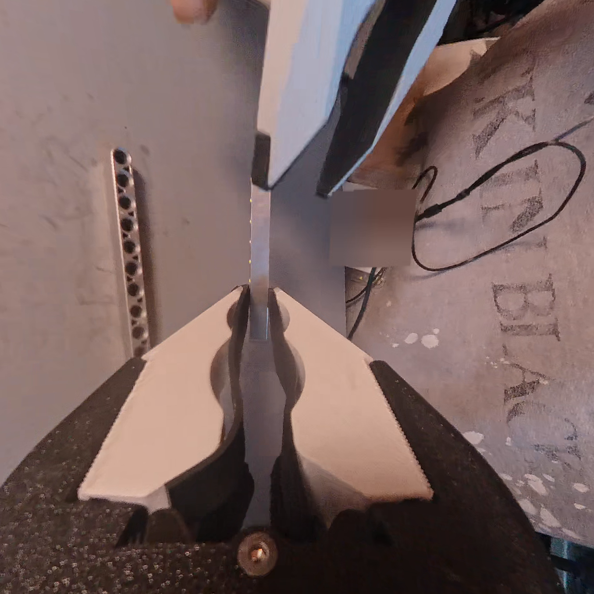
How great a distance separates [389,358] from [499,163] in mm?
124

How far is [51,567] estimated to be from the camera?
46 millimetres

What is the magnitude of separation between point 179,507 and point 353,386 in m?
0.048

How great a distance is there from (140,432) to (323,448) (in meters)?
0.039

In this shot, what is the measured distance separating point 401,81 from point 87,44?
11.1 centimetres

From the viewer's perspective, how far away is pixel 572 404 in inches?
7.46

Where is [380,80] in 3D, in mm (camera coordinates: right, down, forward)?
(26, -70, 128)

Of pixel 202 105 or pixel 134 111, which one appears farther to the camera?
pixel 202 105

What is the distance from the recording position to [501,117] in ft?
0.705

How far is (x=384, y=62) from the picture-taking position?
0.416 feet

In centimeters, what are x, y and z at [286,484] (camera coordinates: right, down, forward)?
(-0.7, 10.3, 18.2)

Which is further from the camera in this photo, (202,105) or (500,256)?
(500,256)

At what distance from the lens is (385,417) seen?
7.9cm

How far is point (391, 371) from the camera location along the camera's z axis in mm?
95

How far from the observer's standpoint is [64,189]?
0.120m

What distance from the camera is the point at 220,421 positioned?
0.074 metres
